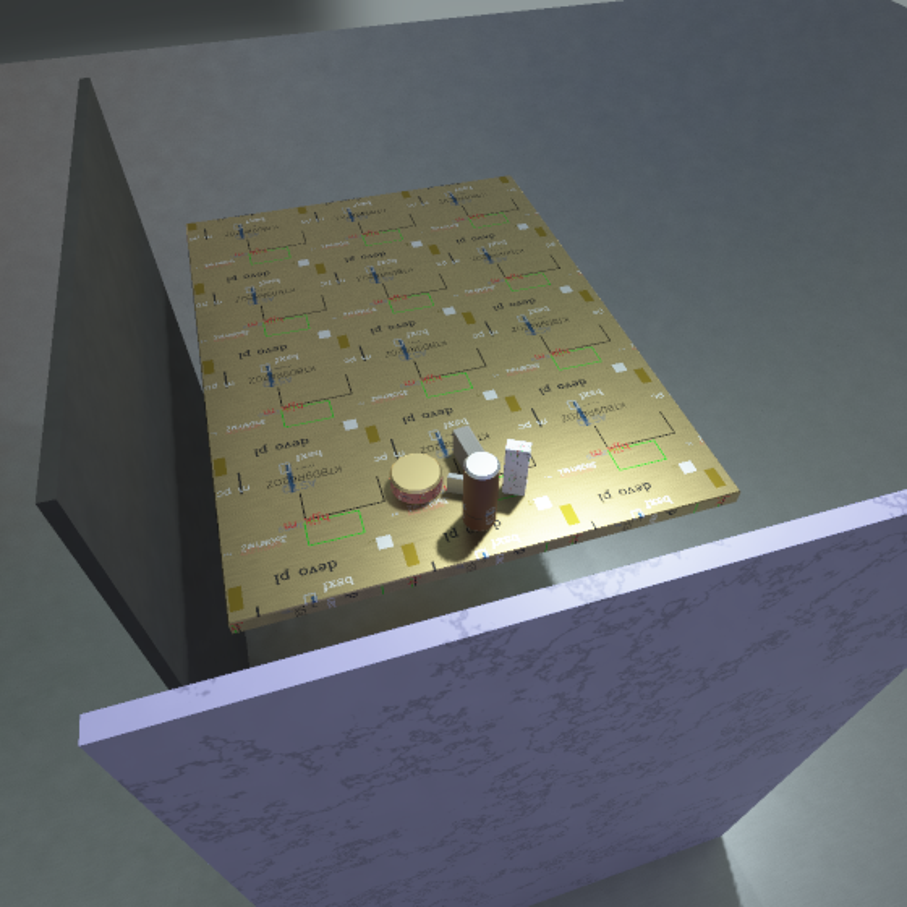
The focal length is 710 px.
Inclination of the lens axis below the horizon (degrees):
49
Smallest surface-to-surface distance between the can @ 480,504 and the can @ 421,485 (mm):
52
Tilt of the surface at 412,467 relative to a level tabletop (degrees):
0
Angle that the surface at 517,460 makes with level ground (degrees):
90
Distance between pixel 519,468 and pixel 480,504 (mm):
97
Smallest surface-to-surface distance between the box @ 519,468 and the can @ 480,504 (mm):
38
